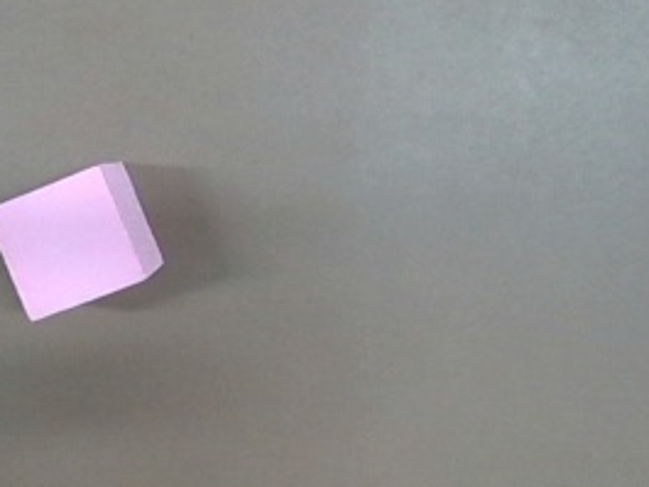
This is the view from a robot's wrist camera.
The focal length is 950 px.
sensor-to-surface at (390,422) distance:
518 millimetres.
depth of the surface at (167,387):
515 millimetres.
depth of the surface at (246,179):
502 millimetres.
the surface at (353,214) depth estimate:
505 millimetres.
